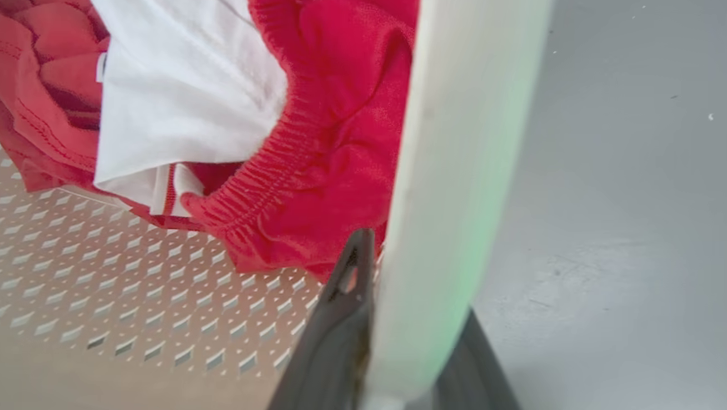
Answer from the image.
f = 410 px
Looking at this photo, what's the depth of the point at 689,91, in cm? 17.7
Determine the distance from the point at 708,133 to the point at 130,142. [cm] 25.2
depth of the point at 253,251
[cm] 17.7
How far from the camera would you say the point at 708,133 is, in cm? 17.9
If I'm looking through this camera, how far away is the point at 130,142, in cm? 16.7
